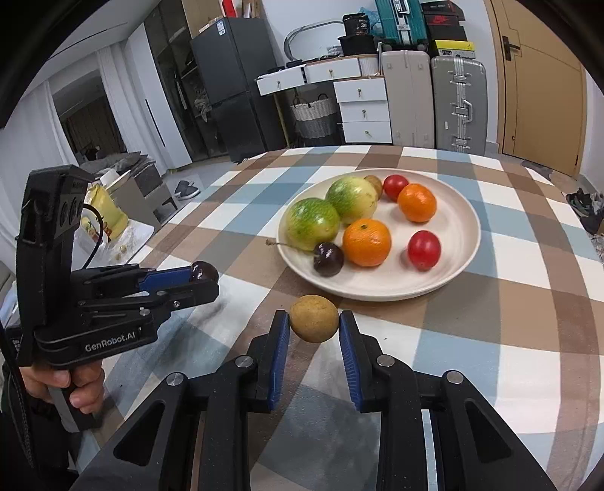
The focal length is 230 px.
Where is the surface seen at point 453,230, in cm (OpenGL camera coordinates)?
(15.1, 3.3, -21.4)

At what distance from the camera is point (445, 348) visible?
0.468 feet

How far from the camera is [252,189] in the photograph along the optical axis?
404mm

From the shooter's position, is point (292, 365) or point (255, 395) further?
point (292, 365)

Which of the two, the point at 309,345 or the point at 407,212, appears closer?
the point at 309,345

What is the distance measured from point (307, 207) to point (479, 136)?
159.8cm

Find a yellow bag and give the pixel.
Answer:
(104, 215)

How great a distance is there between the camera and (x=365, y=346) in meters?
0.09

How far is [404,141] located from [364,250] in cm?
162.8

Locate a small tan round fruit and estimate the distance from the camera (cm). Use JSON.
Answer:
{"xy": [314, 318], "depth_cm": 11.4}

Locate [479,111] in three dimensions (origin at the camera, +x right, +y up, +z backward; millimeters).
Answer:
(1053, 949, -939)

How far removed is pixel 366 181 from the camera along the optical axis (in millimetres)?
229

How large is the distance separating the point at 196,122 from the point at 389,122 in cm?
219.4

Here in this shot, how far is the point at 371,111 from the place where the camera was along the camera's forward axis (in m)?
1.39

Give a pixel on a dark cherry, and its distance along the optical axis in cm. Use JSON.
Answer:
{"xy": [328, 259], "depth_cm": 20.0}

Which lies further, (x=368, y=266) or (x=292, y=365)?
(x=368, y=266)

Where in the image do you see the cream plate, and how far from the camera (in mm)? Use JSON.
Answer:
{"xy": [463, 227], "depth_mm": 206}

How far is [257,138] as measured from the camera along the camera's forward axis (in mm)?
1910

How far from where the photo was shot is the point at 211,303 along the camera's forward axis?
224 millimetres

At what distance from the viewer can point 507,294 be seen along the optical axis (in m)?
0.15

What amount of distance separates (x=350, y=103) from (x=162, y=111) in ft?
8.42
